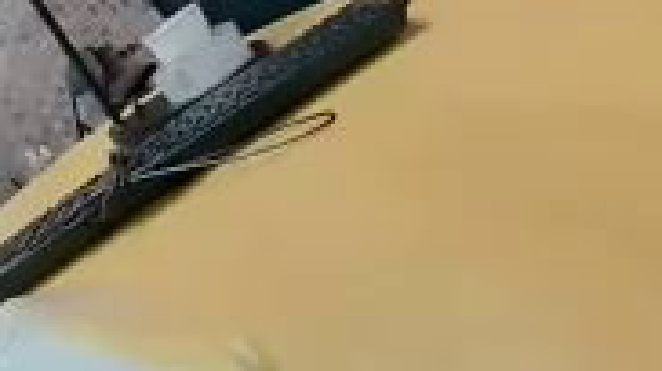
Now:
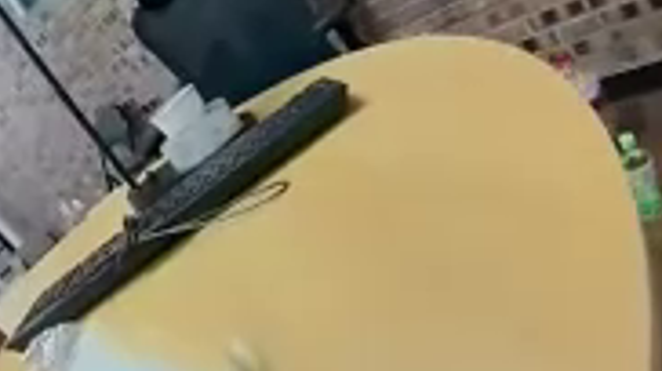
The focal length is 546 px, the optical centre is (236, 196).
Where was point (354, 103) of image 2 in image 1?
[413, 24]
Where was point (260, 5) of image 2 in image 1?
out of view
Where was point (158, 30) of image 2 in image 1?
out of view
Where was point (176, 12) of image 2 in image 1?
out of view
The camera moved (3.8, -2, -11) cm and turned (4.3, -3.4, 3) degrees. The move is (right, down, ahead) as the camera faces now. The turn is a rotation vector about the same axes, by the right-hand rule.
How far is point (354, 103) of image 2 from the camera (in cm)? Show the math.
Match in image 1: (413, 24)
Lens distortion: too large to triangulate
Depth by eye ≈ 51.8 cm
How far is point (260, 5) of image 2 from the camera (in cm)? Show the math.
Match in image 1: out of view, so can't triangulate
Depth by eye ≈ 148.3 cm
